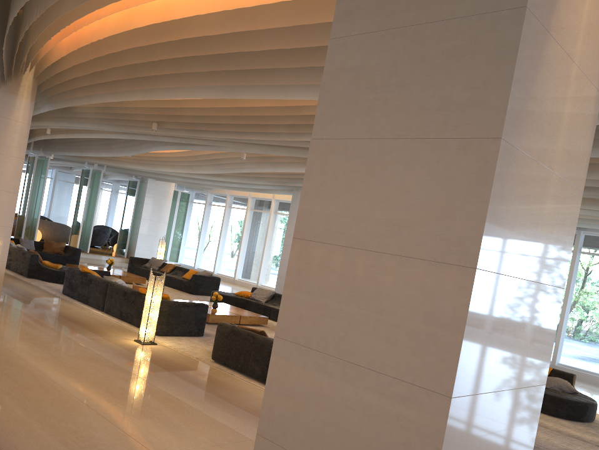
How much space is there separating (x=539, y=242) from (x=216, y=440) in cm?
330

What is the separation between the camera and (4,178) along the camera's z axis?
32.9 feet

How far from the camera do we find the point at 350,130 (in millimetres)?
3289

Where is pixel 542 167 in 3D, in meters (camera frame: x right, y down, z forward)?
(1.32, -0.31, 3.01)

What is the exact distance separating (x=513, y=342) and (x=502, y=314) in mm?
259

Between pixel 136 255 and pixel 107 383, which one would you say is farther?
pixel 136 255

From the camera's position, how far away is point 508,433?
312 centimetres

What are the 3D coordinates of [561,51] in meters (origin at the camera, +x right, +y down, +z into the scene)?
(1.40, -0.92, 3.01)

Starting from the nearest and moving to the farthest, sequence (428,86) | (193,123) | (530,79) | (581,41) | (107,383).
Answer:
(530,79)
(428,86)
(581,41)
(107,383)
(193,123)

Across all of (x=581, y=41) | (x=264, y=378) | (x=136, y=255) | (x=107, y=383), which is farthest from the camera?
(x=136, y=255)

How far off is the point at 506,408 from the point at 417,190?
52.9 inches

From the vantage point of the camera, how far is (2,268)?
10133 millimetres

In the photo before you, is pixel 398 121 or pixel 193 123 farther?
pixel 193 123

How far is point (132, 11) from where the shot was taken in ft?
21.6

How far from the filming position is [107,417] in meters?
4.97

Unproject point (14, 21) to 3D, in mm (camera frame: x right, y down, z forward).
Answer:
(-4496, -3188, 9129)

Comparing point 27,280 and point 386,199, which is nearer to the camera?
point 386,199

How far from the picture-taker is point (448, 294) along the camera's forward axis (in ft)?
8.78

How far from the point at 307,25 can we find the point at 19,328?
5.74m

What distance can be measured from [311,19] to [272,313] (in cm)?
905

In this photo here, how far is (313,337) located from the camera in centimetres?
322

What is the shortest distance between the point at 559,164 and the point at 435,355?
4.54ft

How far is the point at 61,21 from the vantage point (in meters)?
7.17
